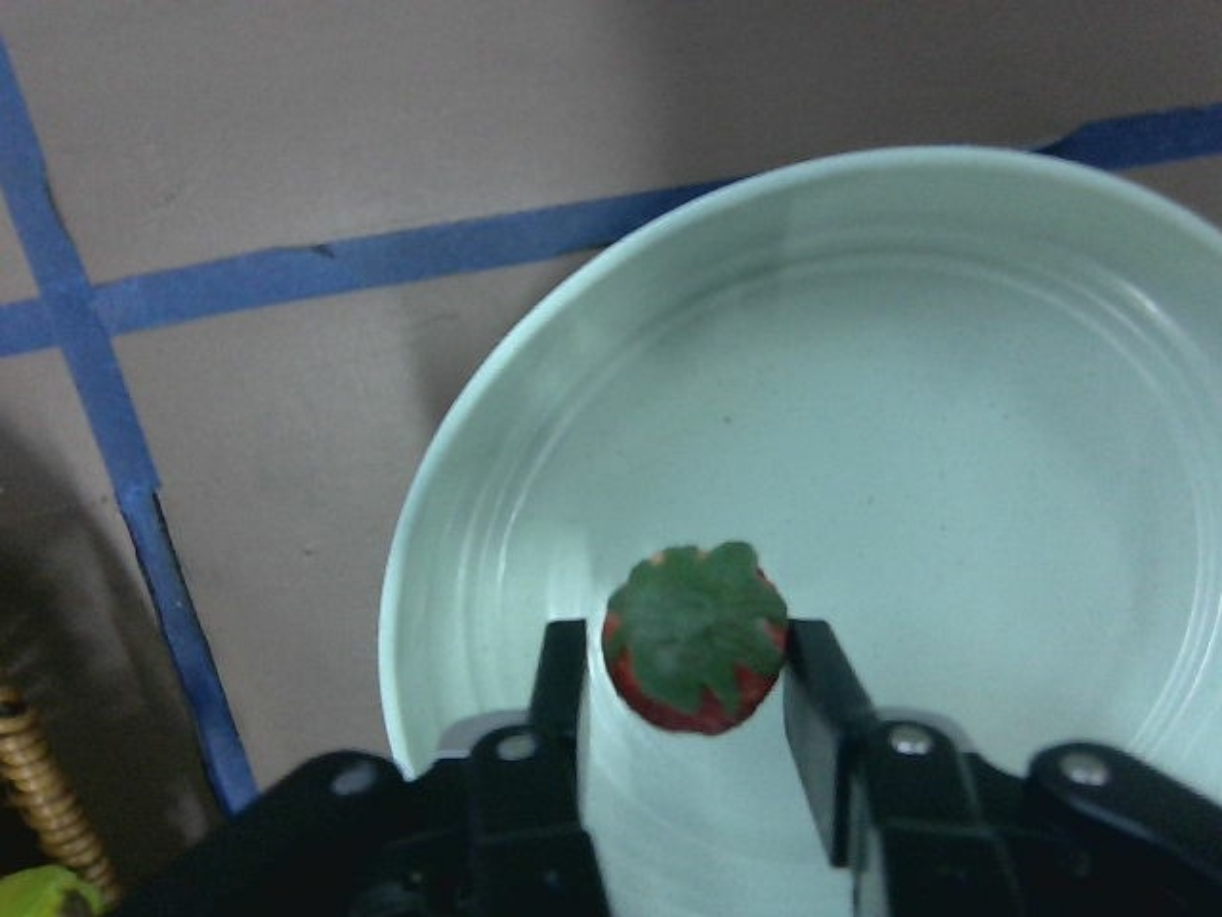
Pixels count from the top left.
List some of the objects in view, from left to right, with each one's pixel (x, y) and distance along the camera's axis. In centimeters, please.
1. blue tape: [23, 325]; 17.2 cm
2. blue tape: [65, 302]; 17.1 cm
3. blue tape: [266, 277]; 17.1 cm
4. white plate: [959, 405]; 17.9 cm
5. blue tape: [1173, 134]; 17.1 cm

